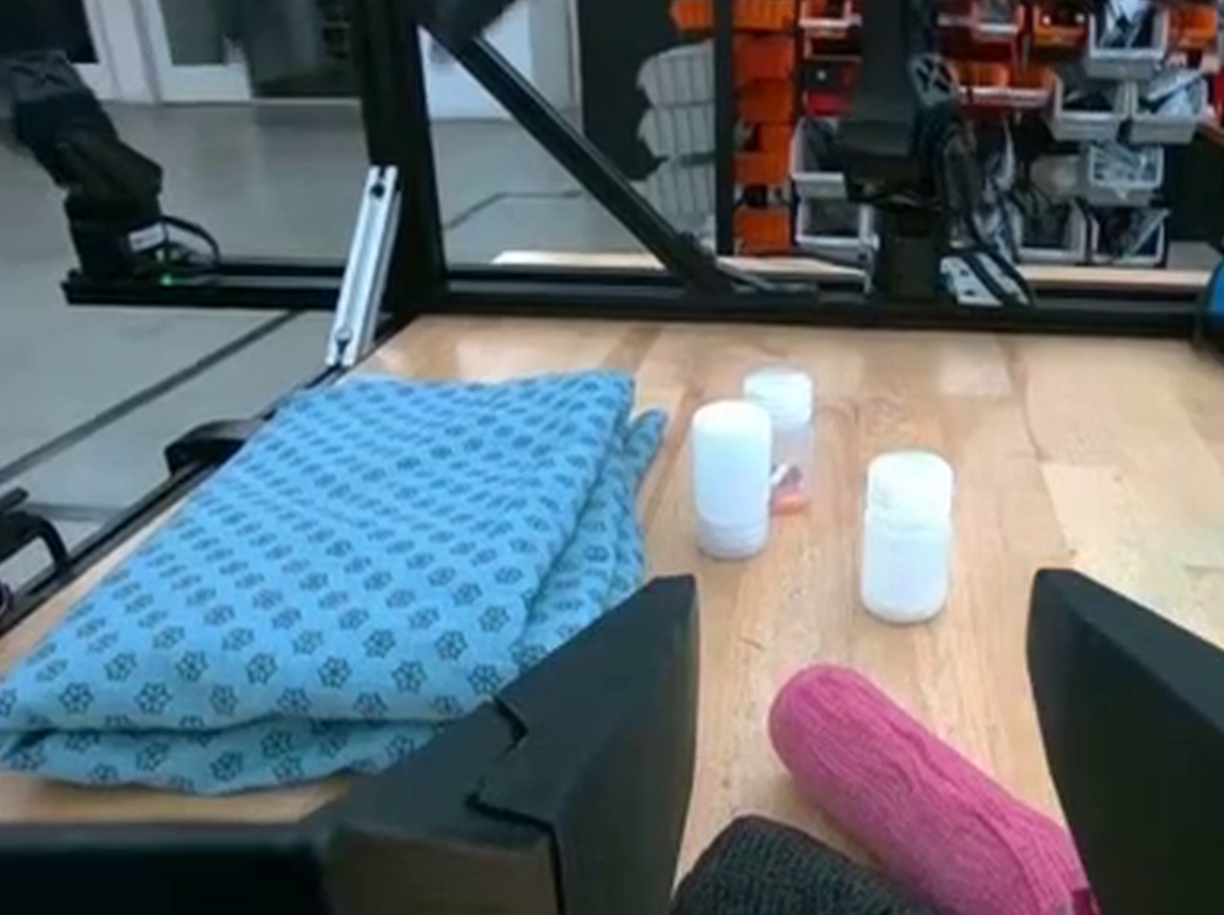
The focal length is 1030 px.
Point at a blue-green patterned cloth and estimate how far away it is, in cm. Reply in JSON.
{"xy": [408, 544], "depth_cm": 35.5}
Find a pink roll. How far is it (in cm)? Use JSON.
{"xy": [958, 840], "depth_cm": 25.2}
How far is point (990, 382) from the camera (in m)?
0.639
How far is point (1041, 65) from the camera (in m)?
2.164
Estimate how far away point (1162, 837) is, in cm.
7.7
